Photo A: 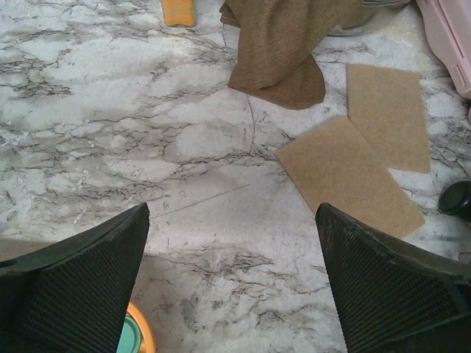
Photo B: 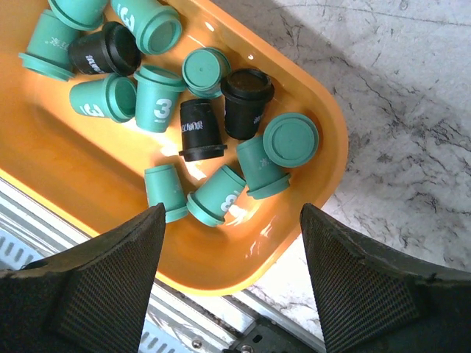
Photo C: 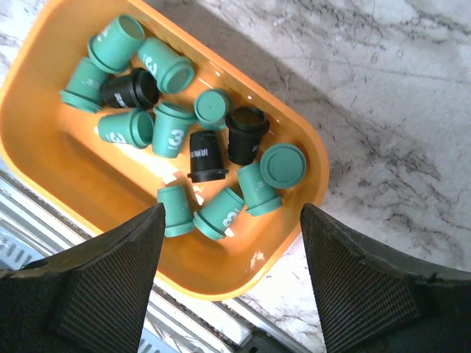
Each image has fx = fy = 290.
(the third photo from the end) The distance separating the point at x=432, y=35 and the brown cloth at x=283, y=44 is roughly 10 inches.
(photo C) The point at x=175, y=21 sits 10 inches from the camera.
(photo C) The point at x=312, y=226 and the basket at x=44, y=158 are 9 inches apart.
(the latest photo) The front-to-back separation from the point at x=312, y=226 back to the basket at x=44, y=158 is 5 inches.
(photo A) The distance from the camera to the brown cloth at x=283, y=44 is 11 inches.
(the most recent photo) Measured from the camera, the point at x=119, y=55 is 9 inches away.
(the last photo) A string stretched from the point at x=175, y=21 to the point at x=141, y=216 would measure 8 inches.
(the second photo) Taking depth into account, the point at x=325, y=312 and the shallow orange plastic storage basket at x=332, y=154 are 4 inches apart.
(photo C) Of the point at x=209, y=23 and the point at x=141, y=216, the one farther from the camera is the point at x=209, y=23.
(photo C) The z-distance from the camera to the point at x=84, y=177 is 11 inches.
